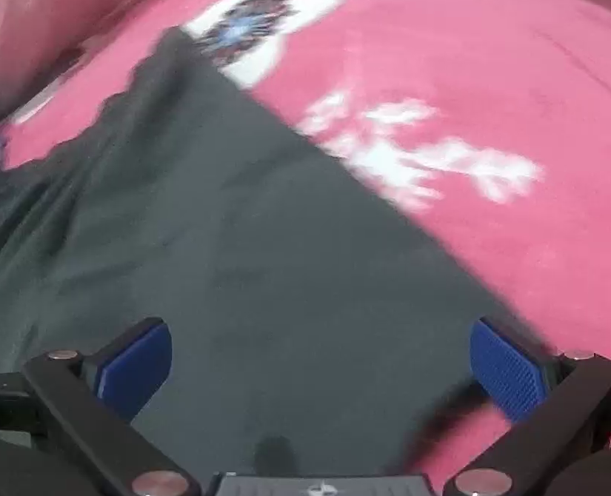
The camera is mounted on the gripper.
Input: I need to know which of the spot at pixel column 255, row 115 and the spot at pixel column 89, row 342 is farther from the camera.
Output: the spot at pixel column 255, row 115
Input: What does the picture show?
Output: A gripper with blue pads is over a dark grey cloth lying on a pink fabric with white patterns.
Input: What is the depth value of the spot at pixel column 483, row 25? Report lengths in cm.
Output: about 31.9 cm
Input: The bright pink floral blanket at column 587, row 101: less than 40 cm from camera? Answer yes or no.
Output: yes
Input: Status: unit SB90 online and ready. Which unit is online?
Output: The unit online is SB90.
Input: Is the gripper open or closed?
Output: It is open.
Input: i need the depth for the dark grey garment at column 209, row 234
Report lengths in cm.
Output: about 29.8 cm
